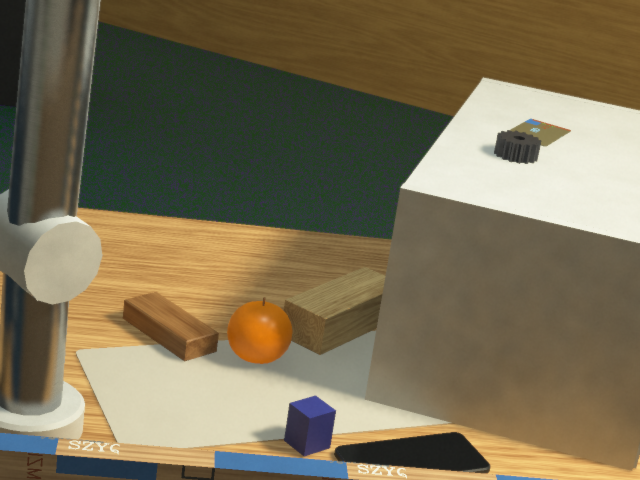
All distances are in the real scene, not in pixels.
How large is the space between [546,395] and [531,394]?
0.051ft

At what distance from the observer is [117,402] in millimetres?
1435

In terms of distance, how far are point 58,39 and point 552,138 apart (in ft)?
2.187

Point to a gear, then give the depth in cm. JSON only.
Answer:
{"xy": [517, 147], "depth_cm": 153.1}

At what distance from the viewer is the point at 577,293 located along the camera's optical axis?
1.399 meters

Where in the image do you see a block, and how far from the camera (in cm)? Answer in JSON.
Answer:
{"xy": [336, 310], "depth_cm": 159.4}

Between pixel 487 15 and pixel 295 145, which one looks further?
pixel 487 15

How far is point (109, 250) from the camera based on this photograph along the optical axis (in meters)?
1.778

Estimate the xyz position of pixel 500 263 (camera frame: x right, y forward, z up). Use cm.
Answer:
(18.3, 141.1, -2.4)

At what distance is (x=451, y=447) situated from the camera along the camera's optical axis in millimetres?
1430

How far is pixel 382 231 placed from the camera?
3905 mm

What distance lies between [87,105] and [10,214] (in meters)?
0.123

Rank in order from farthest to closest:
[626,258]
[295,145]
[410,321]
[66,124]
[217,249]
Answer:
[295,145]
[217,249]
[410,321]
[626,258]
[66,124]

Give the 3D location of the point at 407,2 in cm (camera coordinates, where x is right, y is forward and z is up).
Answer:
(30.9, 493.0, 83.9)

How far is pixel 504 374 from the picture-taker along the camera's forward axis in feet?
4.765

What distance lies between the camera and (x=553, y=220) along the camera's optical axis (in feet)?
4.551

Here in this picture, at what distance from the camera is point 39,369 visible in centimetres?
131.0

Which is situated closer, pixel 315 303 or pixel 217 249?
pixel 315 303

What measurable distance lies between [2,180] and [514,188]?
2.648 metres
